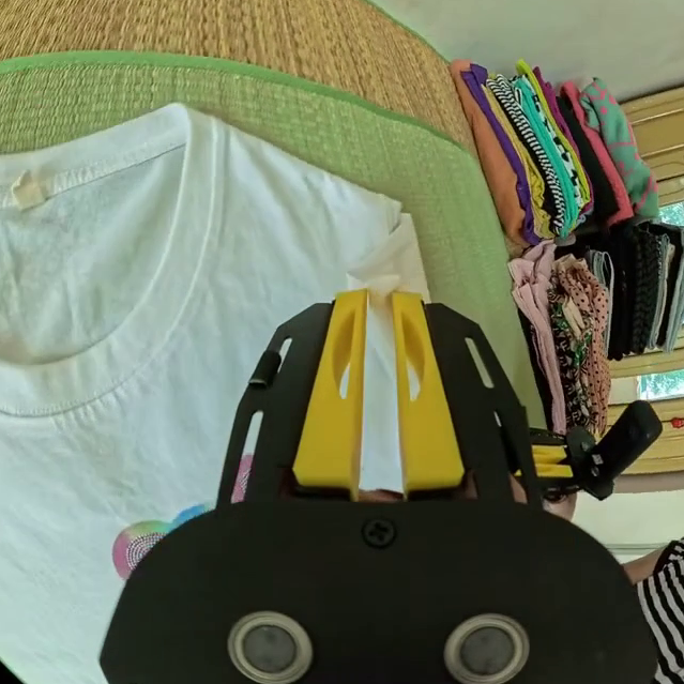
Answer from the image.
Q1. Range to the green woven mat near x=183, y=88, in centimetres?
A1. The depth is 14.9 centimetres.

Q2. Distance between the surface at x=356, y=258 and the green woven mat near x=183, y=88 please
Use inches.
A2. Close to 7.6 inches.

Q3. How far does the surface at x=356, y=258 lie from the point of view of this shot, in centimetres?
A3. I'd say 24.5 centimetres.

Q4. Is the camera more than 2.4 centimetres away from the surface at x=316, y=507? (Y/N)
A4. Y

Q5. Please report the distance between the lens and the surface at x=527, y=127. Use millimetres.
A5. Somewhere near 411 millimetres.

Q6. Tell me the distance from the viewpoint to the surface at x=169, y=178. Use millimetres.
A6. Somewhere near 147 millimetres.

